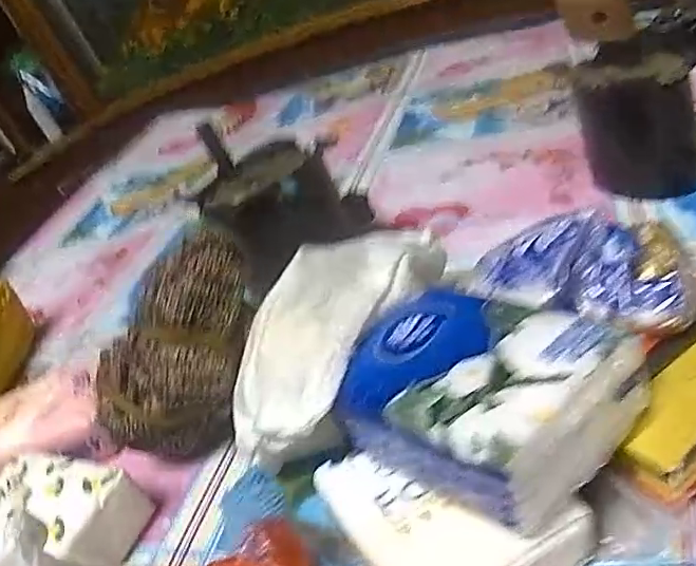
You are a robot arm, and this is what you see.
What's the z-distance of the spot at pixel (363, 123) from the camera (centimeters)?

About 49.9 centimeters from the camera.

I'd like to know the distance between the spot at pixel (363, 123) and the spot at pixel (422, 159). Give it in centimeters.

About 12.4 centimeters, straight-line.

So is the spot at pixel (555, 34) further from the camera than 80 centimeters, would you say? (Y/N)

N

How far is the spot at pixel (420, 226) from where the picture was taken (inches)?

Close to 12.5 inches.

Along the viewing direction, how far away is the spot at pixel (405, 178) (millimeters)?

It's about 374 millimeters away.

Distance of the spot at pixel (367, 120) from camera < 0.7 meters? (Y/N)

Y

